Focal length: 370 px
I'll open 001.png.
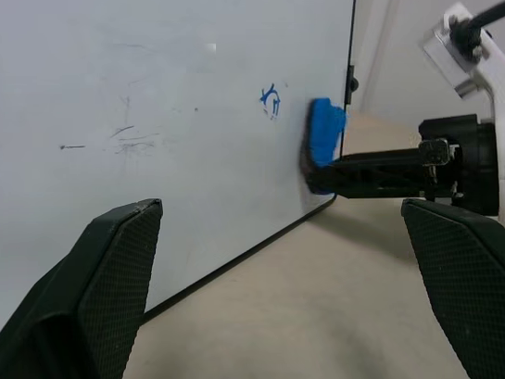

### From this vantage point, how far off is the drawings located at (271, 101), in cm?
21.1 centimetres

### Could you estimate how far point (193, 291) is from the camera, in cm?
19.3 centimetres

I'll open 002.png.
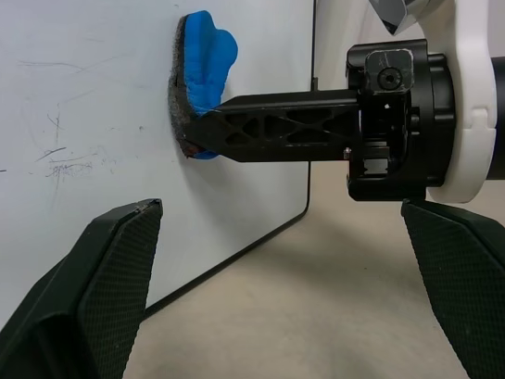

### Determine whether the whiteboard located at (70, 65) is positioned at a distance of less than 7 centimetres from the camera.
No

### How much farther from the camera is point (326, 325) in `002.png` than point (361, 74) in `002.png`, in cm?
7.2 centimetres

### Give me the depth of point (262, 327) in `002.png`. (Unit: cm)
19.0 centimetres

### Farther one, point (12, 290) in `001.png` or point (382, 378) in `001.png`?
Point (382, 378) in `001.png`

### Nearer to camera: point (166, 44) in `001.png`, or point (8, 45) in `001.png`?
Point (8, 45) in `001.png`

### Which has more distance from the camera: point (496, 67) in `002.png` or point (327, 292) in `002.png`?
Point (327, 292) in `002.png`

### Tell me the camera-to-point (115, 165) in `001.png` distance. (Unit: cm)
13.5 centimetres

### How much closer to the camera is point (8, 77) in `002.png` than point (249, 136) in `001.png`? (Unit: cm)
9.4 centimetres

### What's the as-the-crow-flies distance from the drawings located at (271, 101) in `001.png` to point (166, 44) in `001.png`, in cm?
8.2 centimetres

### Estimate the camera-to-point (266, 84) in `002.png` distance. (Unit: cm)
22.9 centimetres

